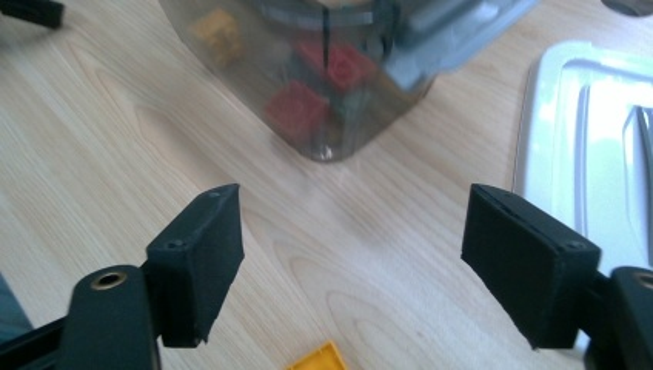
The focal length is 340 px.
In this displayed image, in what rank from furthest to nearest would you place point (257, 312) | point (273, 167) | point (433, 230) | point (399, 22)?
point (273, 167) → point (433, 230) → point (257, 312) → point (399, 22)

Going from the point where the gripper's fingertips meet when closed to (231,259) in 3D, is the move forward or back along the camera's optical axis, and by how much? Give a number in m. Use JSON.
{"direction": "back", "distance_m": 0.023}

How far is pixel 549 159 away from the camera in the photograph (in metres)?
0.22

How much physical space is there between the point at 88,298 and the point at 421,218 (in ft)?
0.61

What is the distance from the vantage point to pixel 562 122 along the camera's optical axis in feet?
0.79

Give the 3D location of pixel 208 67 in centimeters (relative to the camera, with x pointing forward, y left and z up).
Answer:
(26.9, 9.4, 9.5)

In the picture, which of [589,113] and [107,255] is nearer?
[107,255]

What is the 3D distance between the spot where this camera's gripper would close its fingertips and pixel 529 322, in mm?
58

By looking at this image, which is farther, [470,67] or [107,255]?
[470,67]

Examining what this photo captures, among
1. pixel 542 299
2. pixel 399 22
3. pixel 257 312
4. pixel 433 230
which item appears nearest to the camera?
pixel 542 299

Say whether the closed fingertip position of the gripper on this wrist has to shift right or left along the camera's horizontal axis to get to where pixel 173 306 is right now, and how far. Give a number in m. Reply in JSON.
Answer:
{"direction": "left", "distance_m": 0.040}

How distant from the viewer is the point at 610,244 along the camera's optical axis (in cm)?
20.0

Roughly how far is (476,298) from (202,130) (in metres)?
0.21

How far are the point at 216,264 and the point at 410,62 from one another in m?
0.11

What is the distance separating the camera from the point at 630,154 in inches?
8.89

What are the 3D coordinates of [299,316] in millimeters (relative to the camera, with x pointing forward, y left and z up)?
(188, 15, -74)

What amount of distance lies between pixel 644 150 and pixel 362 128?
196mm

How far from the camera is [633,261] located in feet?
0.64

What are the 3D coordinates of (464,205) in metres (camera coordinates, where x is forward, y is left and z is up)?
(0.218, -0.090, -0.014)

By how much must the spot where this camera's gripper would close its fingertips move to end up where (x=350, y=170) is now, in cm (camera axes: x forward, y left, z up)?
(11.9, -0.8, 1.6)

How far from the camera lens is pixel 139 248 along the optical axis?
0.21 meters

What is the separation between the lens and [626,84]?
256 millimetres

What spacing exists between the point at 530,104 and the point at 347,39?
197mm

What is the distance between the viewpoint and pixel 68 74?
0.28 meters

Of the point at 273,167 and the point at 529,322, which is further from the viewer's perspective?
the point at 273,167

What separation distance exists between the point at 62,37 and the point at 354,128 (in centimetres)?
28.8

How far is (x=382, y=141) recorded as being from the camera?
0.793ft
